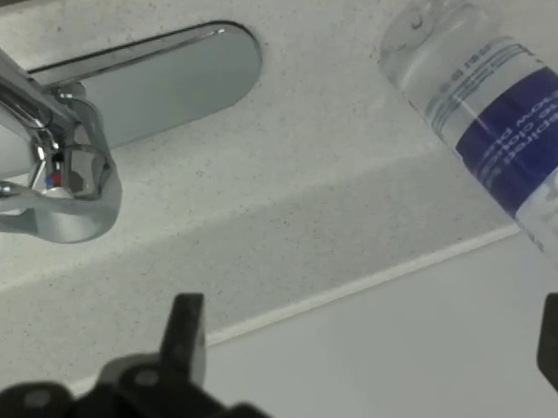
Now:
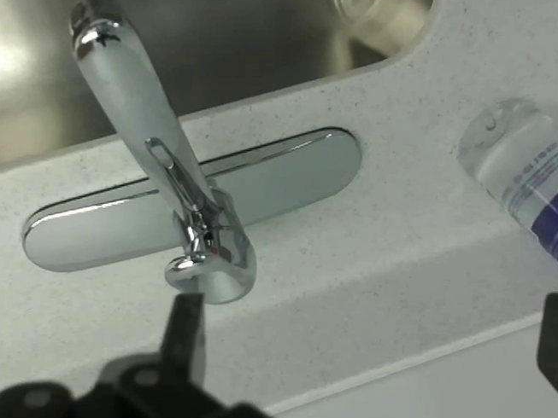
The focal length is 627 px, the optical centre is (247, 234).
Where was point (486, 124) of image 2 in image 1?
[411, 22]
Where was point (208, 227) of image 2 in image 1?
[60, 146]
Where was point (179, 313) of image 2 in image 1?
on the gripper
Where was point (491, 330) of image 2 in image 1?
[410, 262]
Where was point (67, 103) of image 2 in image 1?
out of view
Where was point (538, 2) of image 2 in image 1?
out of view
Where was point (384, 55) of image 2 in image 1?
out of view
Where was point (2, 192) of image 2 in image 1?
out of view
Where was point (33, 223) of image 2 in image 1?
out of view
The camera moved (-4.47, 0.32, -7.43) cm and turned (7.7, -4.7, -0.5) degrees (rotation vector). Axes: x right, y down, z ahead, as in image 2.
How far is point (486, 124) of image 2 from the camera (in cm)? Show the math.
Same point in image 1: (411, 22)
Lens distortion: small
With the camera's turn undone = (411, 22) rotated by (-7.7, 4.7, 0.5) degrees = (462, 110)
Shift in x = 462 - 486 = -24 px
Pixels from centre = 462 - 247 = 215 px
Depth = (focal length * move right - pixels from centre * move ahead) / shift = (627 * (-4.47) - 215 * (-7.43)) / (-24) = (-2802.69 - (-1597.45)) / (-24) = -1205.24 / (-24) = 50.2 cm
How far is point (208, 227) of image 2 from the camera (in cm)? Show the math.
Same point in image 1: (60, 146)
Lens distortion: small
With the camera's turn undone = (60, 146) rotated by (-7.7, 4.7, 0.5) degrees = (117, 230)
Shift in x = 117 - 208 = -91 px
Pixels from centre = 117 - 247 = -130 px
Depth = (focal length * move right - pixels from centre * move ahead) / shift = (627 * (-4.47) - (-130) * (-7.43)) / (-91) = (-2802.69 - 965.9) / (-91) = -3768.59 / (-91) = 41.4 cm
